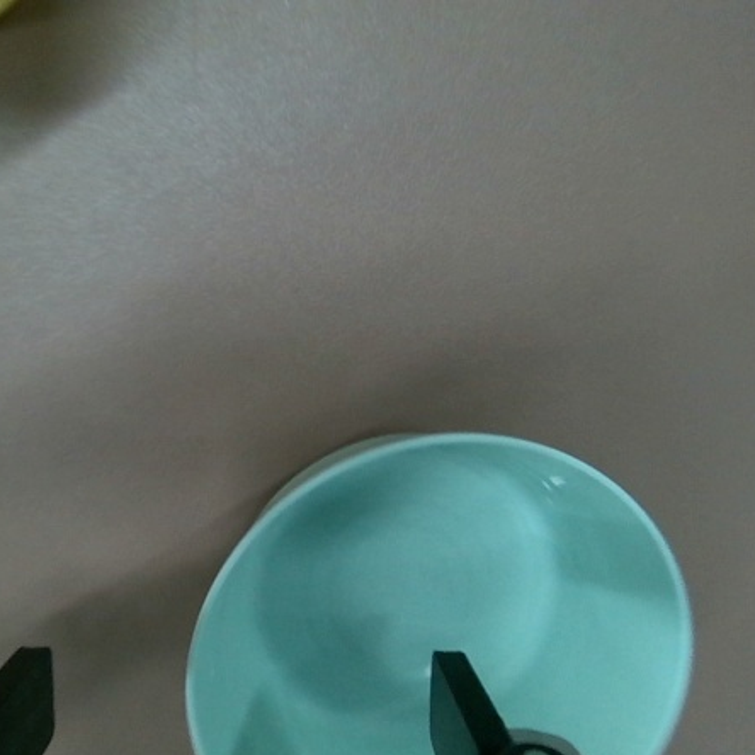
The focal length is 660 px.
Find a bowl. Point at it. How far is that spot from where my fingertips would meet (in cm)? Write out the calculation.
Where the fingertips would meet: at (244, 664), depth ~ 16.4 cm
Bowl: at (449, 579), depth ~ 19.7 cm
Ahead = object depth - fingertip depth = 19.7 - 16.4 = 3.3 cm
Right of the fingertips ~ 5.9 cm
Down from the fingertips ~ -1.3 cm
Total distance = sqrt(ahead**2 + right**2 + down**2) = sqrt(3.3**2 + 5.9**2 + (-1.3)**2) = 6.9 cm
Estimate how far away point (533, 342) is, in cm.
18.3
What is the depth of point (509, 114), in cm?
16.9
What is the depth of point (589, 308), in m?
0.182
